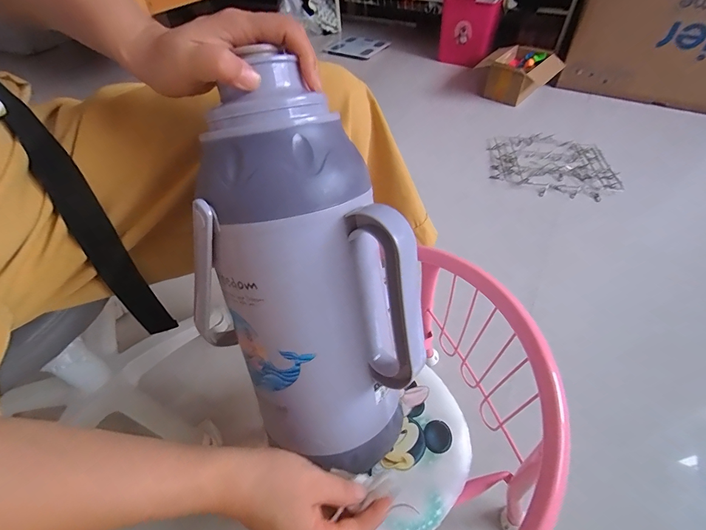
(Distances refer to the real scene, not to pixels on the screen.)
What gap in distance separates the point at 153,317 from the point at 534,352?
388mm

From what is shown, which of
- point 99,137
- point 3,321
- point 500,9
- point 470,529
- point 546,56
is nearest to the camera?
point 3,321

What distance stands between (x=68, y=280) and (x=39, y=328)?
0.176 ft

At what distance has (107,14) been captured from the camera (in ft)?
0.846

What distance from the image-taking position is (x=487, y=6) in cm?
148.6

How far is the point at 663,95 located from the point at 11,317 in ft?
6.377

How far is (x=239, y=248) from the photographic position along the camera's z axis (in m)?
0.263

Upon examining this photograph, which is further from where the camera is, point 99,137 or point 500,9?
point 500,9

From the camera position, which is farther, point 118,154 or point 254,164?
point 118,154

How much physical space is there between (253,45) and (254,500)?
325 millimetres

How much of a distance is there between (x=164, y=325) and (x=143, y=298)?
0.048 metres

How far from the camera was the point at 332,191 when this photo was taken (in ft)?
0.851

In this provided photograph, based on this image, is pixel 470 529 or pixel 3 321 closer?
pixel 3 321

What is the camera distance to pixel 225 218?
25.6 centimetres

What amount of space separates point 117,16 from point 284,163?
6.72 inches

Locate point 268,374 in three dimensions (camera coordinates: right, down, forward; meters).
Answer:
(-0.075, 0.097, 0.310)

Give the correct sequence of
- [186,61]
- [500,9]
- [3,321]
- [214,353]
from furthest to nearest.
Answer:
[500,9], [214,353], [3,321], [186,61]

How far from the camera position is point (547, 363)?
29.7 centimetres

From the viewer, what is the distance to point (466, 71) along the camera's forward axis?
155.7 centimetres

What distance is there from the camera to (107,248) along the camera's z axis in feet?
1.079

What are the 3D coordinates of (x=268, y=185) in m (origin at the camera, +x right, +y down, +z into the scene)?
(-0.059, -0.056, 0.246)

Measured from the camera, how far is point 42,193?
295 mm

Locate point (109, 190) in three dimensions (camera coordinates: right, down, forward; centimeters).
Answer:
(-22.6, -6.9, 32.3)
